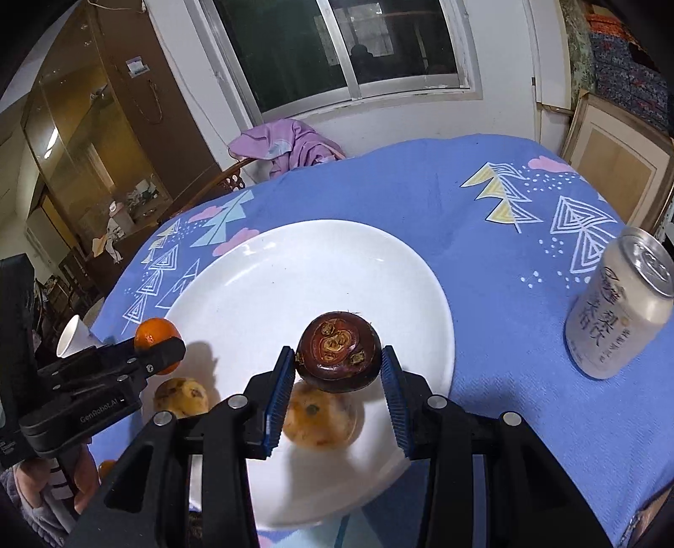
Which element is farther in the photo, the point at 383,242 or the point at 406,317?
the point at 383,242

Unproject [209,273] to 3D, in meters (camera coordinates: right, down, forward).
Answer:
(-0.137, -0.015, 0.251)

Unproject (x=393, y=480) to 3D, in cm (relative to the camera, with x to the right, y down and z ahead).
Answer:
(2.5, 8.9, 9.4)

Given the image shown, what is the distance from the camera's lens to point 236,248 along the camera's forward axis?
0.261 meters

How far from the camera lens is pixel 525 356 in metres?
0.142

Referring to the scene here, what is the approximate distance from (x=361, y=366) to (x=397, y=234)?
17.8 centimetres

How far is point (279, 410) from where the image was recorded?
3.22 inches

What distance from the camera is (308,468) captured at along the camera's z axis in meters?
0.130

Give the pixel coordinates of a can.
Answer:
[619, 310]

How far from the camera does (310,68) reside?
92.4cm

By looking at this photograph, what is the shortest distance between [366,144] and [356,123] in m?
0.115

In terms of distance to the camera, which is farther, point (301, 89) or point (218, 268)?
point (301, 89)

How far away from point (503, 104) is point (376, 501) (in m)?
1.380

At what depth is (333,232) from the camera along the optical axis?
0.771 feet

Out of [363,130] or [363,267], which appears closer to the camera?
[363,267]

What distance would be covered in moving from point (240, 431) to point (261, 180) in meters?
1.413

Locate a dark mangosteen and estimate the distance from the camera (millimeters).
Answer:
(338, 352), 111 millimeters

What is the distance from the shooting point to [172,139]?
0.888 metres

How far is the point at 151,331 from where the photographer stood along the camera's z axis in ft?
0.526
